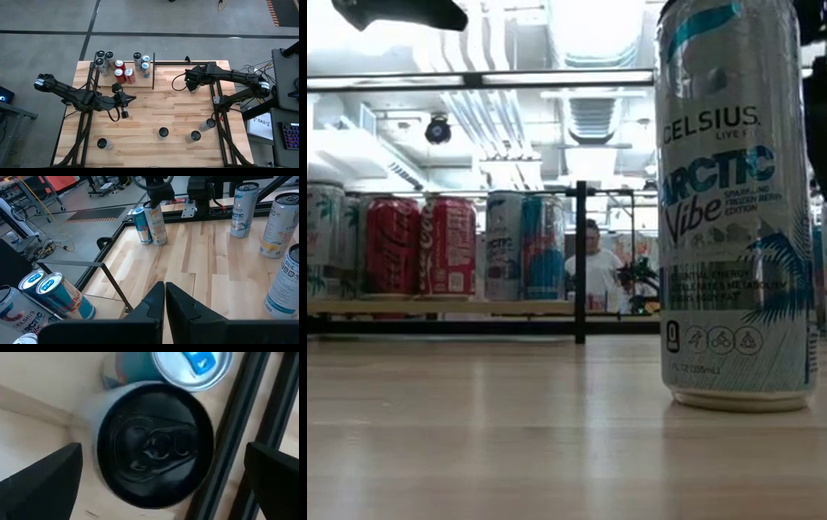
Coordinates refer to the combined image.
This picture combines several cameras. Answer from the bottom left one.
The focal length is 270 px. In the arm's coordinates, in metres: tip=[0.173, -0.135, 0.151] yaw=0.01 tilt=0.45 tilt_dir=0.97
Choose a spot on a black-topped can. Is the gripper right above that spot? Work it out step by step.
Black-topped can: pixel (154, 447)
Going straight down, the gripper lands at: (162, 452)
Error right in the image ~ -0.004 m
Error up in the image ~ 0.002 m
Image right, in the arm's axes = (cos(yaw), sin(yaw)) = (cos(0.01), sin(0.01)) = (1.000, 0.010)
Image up, in the arm's axes = (-sin(yaw), cos(yaw)) = (-0.010, 1.000)
Move = error right * image right + error up * image up = -0.004 * (1.000, 0.010) + 0.002 * (-0.010, 1.000) = (-0.004, 0.002) m
Goal = tip + move = (0.173, -0.135) + (-0.004, 0.002) = (0.169, -0.133) m
Length of the move = sqrt((-0.004)**2 + 0.002**2) = 0.004 m
Lined up (within 0.02 m)? 0.004 < 0.02, so yes
